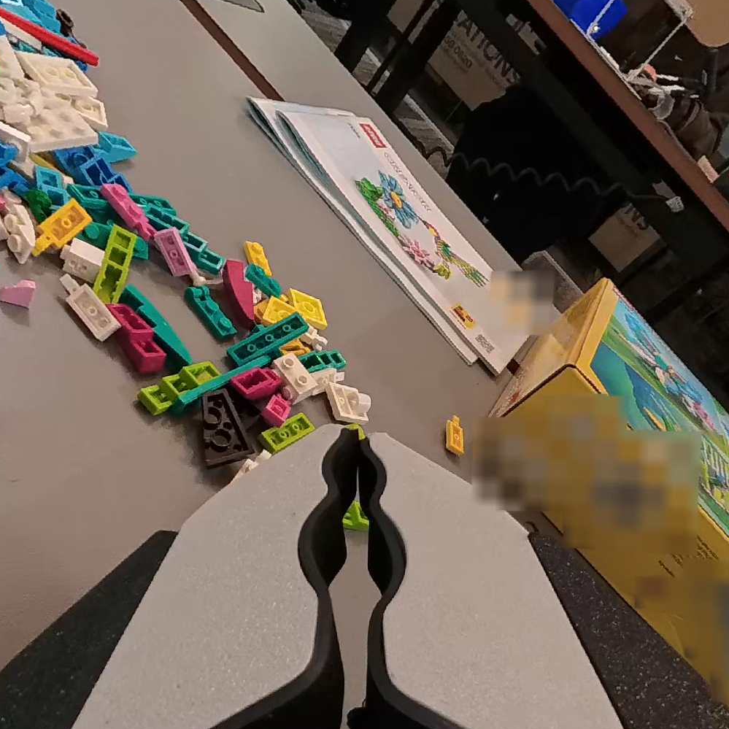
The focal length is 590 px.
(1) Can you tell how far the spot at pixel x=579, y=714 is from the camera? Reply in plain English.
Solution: The distance from the camera to the spot at pixel x=579, y=714 is 6.1 centimetres.
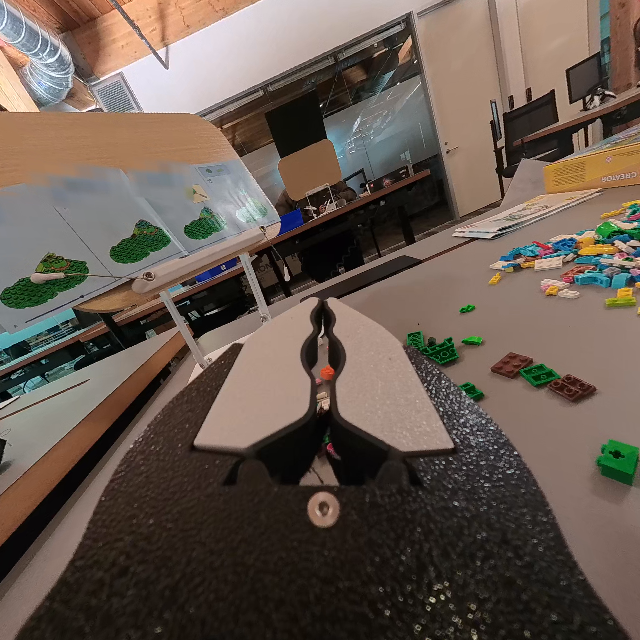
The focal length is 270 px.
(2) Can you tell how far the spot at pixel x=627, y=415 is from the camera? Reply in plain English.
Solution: The distance from the camera to the spot at pixel x=627, y=415 is 14.4 centimetres.
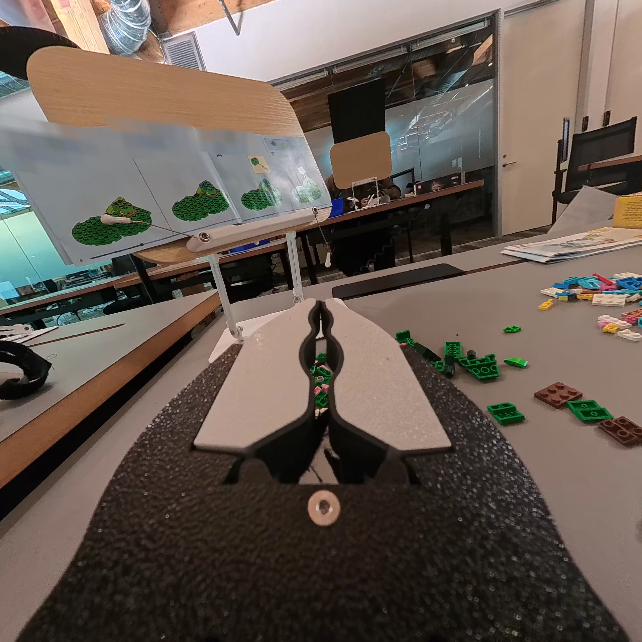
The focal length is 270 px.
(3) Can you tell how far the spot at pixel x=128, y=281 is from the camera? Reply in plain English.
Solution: The distance from the camera to the spot at pixel x=128, y=281 is 179.9 centimetres.
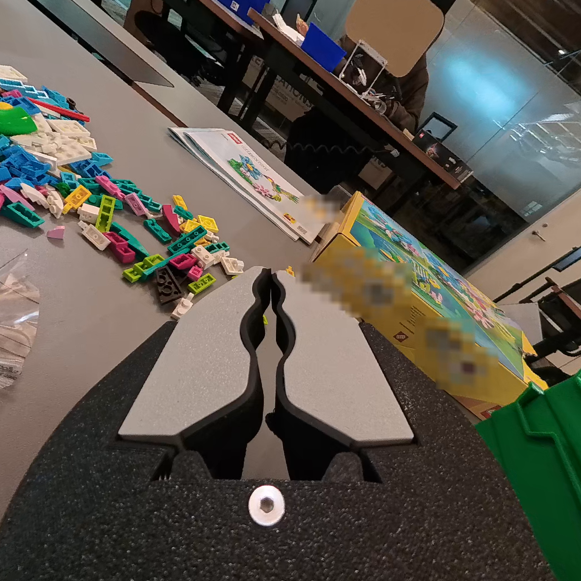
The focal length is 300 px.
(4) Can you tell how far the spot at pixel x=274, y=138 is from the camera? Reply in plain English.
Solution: The distance from the camera to the spot at pixel x=274, y=138 is 336.6 centimetres.
